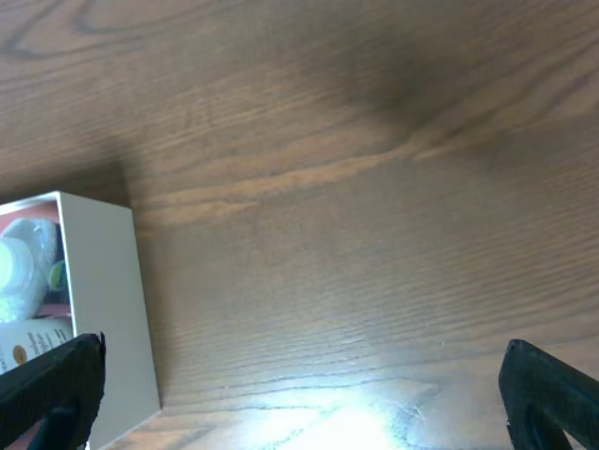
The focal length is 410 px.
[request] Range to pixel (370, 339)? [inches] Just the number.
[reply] 12.9
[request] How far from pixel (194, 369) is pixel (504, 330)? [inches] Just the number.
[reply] 10.2
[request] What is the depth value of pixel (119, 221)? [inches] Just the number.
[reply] 14.2
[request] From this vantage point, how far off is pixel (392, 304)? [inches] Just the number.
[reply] 12.9
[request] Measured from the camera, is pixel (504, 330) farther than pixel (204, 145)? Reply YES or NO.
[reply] NO.
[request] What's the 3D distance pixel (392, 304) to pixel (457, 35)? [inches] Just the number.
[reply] 9.1
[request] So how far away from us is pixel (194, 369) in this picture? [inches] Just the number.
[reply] 14.1
